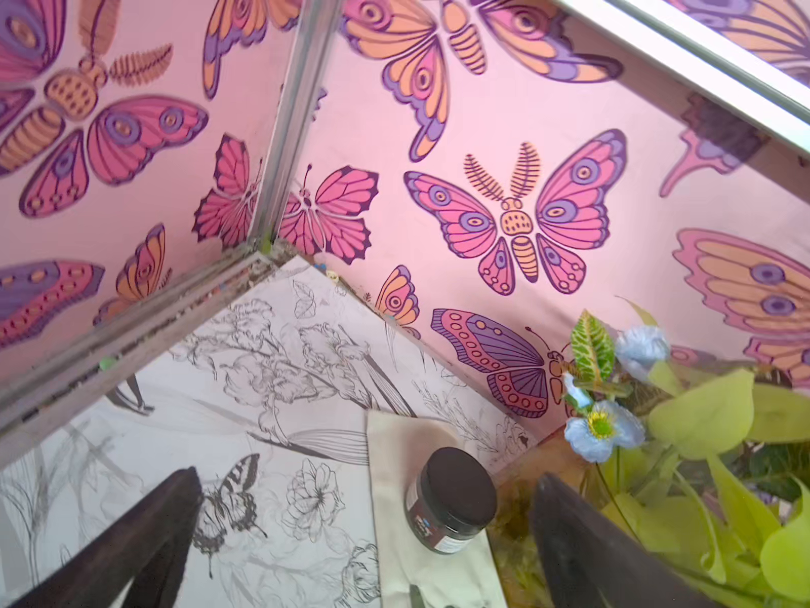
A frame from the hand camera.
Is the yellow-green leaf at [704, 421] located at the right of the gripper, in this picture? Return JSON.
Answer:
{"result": true}
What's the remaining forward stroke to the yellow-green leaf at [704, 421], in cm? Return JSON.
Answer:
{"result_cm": 9.8}
